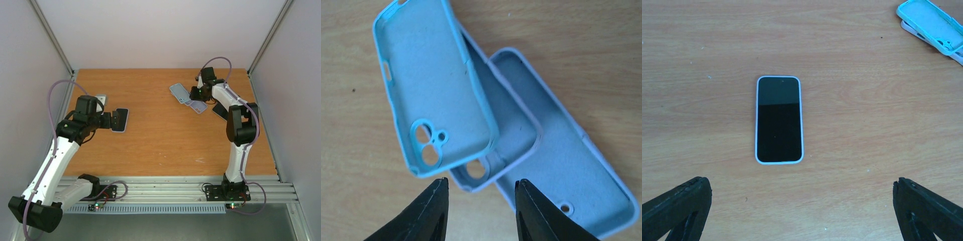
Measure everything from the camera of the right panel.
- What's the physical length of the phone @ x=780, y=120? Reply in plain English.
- Judging from the image, the phone @ x=780, y=120 is about 15.2 cm long.
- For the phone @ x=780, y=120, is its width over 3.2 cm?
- yes
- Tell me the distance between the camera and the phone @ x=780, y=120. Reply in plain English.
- Seen from the camera, the phone @ x=780, y=120 lies at a depth of 32.3 cm.
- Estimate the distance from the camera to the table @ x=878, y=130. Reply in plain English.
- The distance from the camera to the table @ x=878, y=130 is 35.1 cm.
